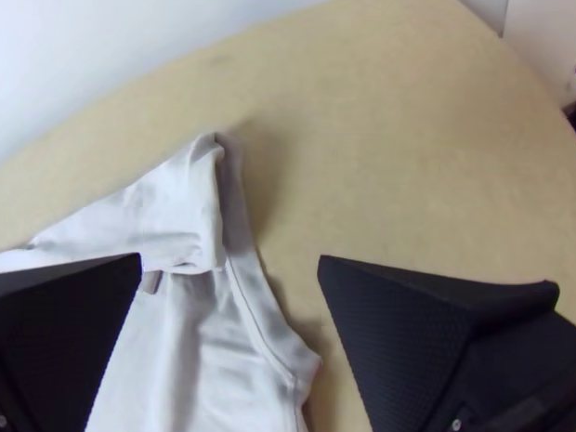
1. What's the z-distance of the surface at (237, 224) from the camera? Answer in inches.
about 9.6 inches
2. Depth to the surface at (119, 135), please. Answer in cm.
about 33.2 centimetres
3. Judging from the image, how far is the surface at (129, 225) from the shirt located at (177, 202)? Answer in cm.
about 5.7 centimetres
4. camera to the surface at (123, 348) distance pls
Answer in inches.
about 9.0 inches
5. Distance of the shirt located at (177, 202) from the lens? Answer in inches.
about 9.7 inches
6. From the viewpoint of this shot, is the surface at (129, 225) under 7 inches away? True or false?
false
